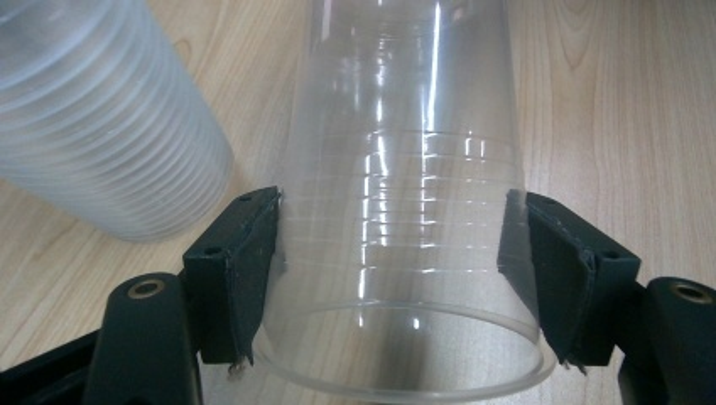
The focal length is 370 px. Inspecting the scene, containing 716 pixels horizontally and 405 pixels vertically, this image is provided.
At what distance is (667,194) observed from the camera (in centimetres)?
16.7

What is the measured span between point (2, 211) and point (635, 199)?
295 mm

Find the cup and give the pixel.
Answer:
[406,210]

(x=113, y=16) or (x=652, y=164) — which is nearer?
(x=113, y=16)

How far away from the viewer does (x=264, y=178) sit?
0.175m

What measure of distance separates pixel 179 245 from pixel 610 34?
0.258 metres

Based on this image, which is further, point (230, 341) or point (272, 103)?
point (272, 103)

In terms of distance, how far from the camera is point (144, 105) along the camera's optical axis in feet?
0.367

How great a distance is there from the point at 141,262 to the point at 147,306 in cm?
11.3

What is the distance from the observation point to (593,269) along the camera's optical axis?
6.4 centimetres

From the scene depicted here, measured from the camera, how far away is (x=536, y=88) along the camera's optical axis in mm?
194

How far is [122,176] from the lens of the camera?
0.120 m

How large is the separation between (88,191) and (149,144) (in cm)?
2.6

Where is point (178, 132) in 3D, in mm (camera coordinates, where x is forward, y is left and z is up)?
(130, 64, 25)

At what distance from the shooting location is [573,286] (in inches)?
2.71

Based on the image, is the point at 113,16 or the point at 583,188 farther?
the point at 583,188

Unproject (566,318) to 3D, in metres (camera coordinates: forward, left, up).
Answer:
(0.072, -0.041, -0.023)

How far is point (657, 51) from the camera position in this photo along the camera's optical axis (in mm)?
204
